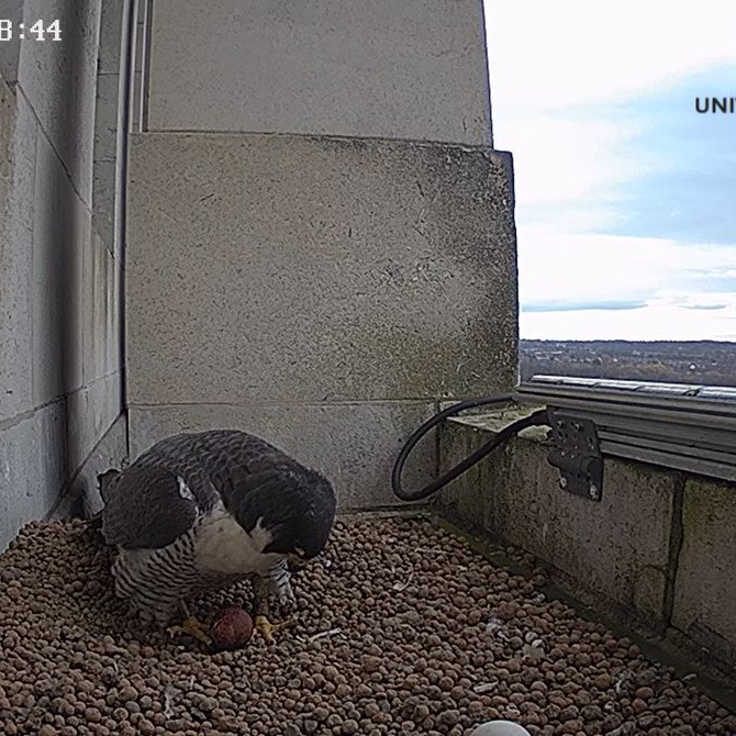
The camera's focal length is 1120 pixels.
The estimated distance from the black hose near 469,460 to the peregrine falcon near 213,525 is 74 centimeters.
Looking through the camera, the black hose near 469,460 is about 216 centimeters away.
Measured in 3D, the distance from point 162,296 to point 410,229 is 61 centimeters.
Along the camera's viewing axis, the peregrine falcon near 213,525 is 158 centimeters out.
In camera coordinates, point 162,296 has a depth of 262 centimeters.
From the camera's viewpoint, the closer of point 410,229 and point 274,523 is point 274,523.
From where the picture was taken, point 275,533 is about 158 centimeters away.
